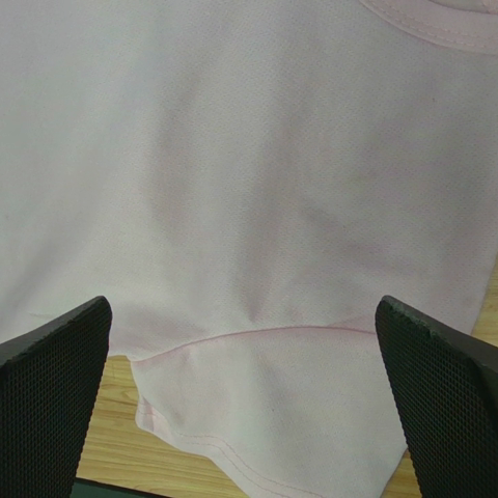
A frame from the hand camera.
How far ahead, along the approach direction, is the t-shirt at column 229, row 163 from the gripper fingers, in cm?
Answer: approximately 9.3 cm
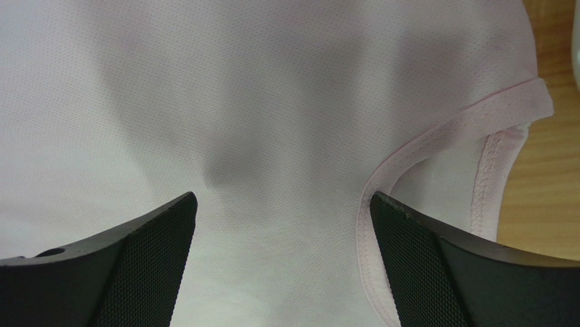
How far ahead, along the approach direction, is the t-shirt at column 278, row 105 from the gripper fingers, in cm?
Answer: approximately 2.8 cm
